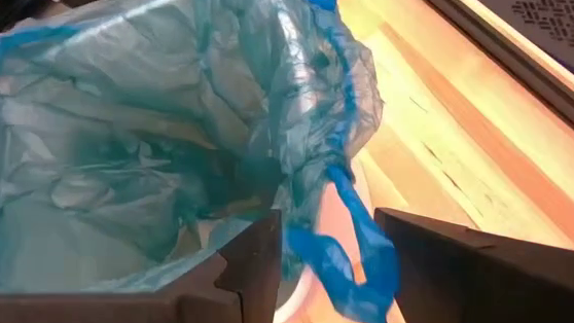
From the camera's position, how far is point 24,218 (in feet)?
0.661

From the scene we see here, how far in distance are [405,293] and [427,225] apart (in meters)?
0.019

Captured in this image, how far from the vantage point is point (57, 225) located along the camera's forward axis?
0.687 ft

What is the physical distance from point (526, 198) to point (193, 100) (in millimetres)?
347

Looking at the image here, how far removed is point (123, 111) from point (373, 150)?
291mm

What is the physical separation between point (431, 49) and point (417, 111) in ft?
0.279

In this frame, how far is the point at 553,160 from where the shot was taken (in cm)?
34.4

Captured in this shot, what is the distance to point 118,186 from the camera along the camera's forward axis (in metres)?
0.232

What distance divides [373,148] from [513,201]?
0.532ft

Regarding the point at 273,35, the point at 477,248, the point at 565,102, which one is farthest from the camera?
the point at 565,102

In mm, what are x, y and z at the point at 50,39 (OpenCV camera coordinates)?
(-143, -74, 204)

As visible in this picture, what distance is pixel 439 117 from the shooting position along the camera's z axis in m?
0.399

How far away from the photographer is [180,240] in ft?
0.815

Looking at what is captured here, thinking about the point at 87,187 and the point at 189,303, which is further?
the point at 87,187

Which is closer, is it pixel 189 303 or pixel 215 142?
pixel 189 303

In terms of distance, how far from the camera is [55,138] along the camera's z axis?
0.715 ft

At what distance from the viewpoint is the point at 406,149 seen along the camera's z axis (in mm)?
404

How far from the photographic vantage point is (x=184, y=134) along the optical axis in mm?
248

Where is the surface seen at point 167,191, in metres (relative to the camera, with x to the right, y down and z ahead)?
(-0.088, 0.022, 0.246)

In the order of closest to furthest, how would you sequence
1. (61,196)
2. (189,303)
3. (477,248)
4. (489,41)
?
(189,303)
(477,248)
(61,196)
(489,41)

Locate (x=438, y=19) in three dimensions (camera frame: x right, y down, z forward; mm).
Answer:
(198, -185, 427)

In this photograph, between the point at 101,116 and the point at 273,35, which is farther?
the point at 101,116

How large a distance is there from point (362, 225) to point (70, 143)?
0.693ft
